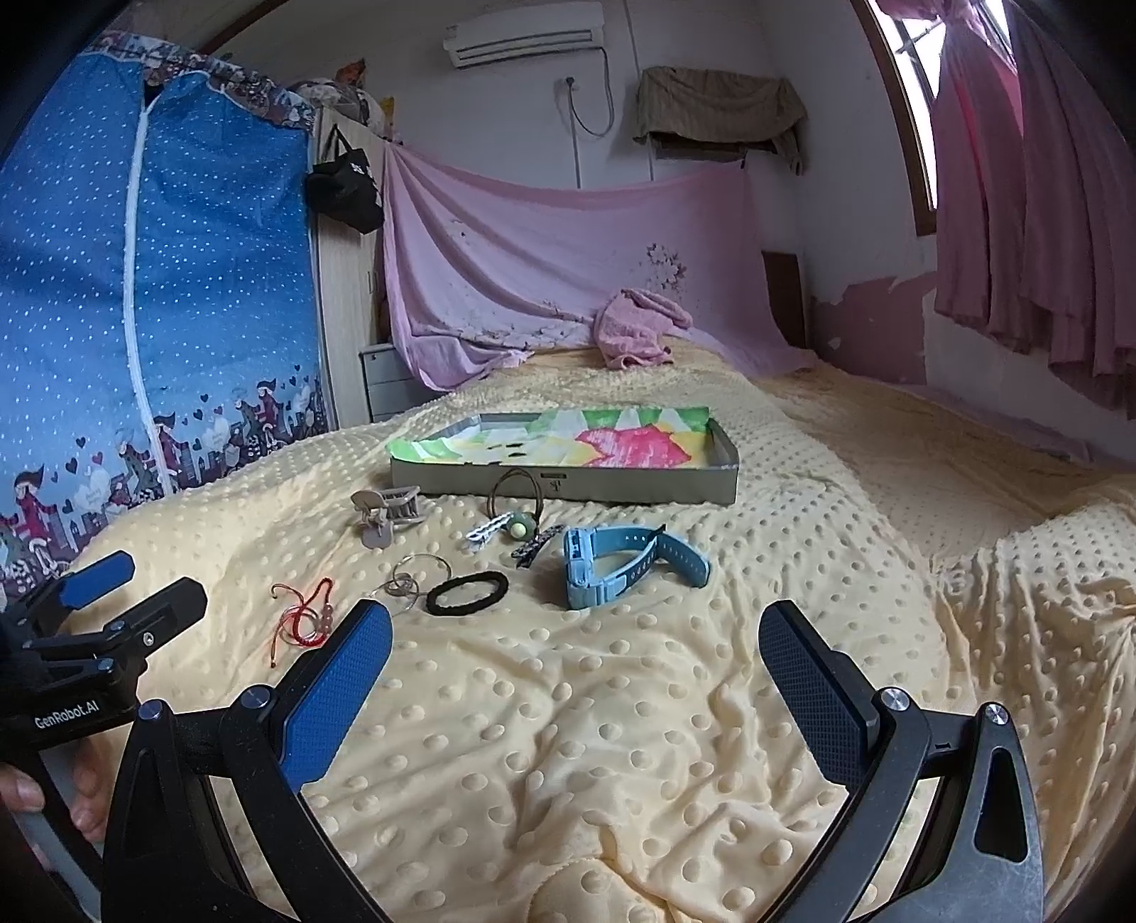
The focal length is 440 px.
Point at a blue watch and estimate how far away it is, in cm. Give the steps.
Position in the image: (589, 591)
Edges: (566, 569), (708, 560)
Size in the image = √((708 − 566)² + (569 − 560)²) = 142 px
True size ≈ 8.9 cm
Distance from the camera = focal length × true size ÷ size in the image = 440 × 8.9 ÷ 142 = 27.6 cm
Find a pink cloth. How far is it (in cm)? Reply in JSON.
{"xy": [498, 270], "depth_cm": 166.6}
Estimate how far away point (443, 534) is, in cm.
35.1
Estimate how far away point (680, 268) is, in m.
1.721
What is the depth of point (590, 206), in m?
1.694
